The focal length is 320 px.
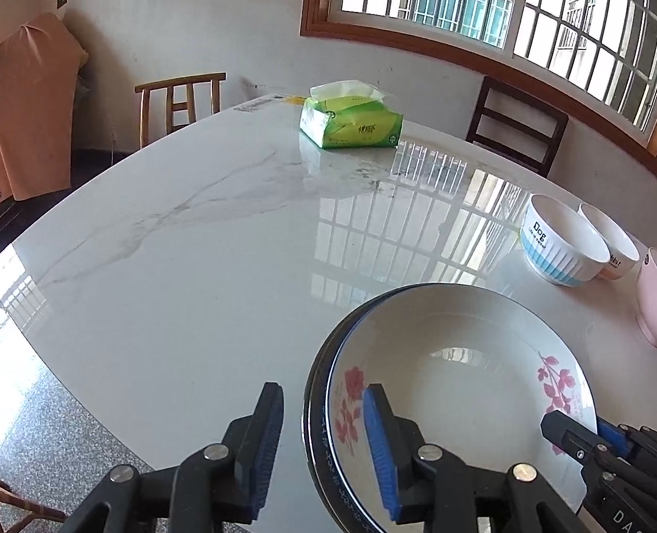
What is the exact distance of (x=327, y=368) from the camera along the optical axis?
0.493 feet

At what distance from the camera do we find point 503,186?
0.445 meters

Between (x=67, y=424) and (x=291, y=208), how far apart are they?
995 mm

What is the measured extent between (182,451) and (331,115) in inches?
16.60

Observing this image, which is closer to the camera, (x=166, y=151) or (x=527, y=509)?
(x=527, y=509)

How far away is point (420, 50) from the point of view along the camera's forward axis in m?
0.887

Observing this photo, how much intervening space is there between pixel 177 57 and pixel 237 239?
1480mm

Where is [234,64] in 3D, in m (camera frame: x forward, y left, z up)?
(1.135, 0.390, 0.883)

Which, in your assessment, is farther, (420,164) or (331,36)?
(331,36)

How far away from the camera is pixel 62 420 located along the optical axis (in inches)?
25.65

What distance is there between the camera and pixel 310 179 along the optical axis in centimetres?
36.3

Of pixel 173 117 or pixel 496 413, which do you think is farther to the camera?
pixel 173 117

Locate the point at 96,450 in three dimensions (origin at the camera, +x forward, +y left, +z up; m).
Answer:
(0.623, 0.677, -0.504)

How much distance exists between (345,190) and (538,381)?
0.887 ft

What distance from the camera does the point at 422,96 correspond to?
995mm

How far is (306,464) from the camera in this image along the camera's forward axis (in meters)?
0.147

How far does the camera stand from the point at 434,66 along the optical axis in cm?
91.0

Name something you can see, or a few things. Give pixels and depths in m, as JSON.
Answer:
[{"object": "white marble table", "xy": [198, 259], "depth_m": 0.249}, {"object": "green tissue pack", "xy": [351, 121], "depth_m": 0.412}]
